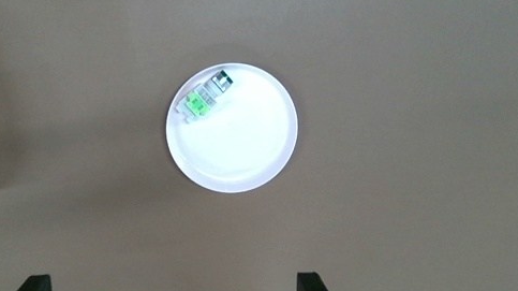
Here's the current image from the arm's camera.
measured fingertip distance to the small green-and-silver component - 16.1 in
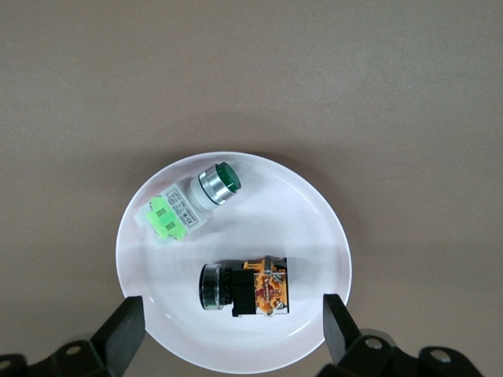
measured fingertip distance to the green component at pixel (165, 221) - 3.4 in
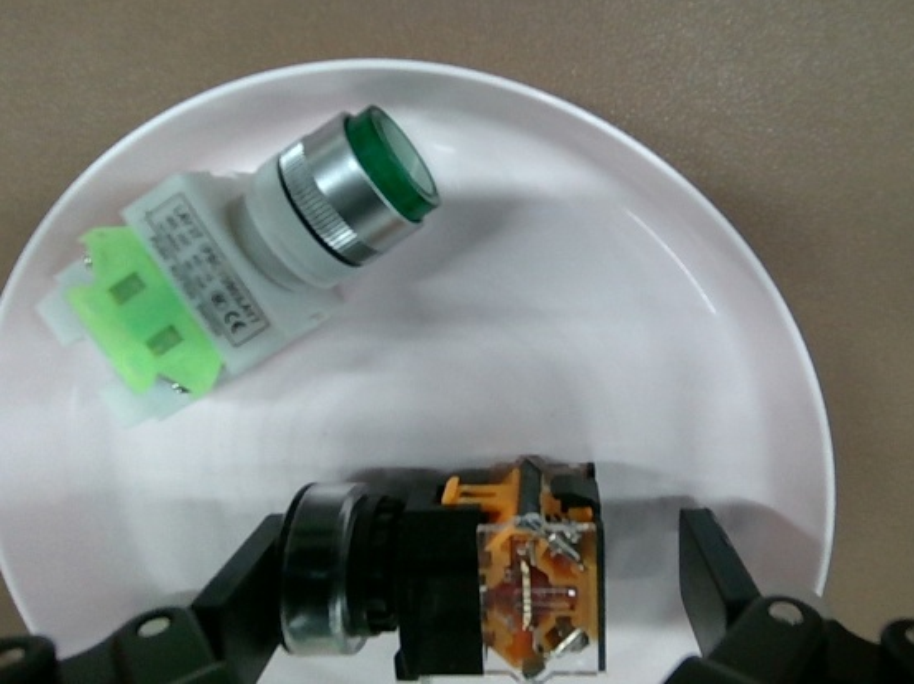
measured fingertip distance to the green component at pixel (134, 313) - 3.8 in
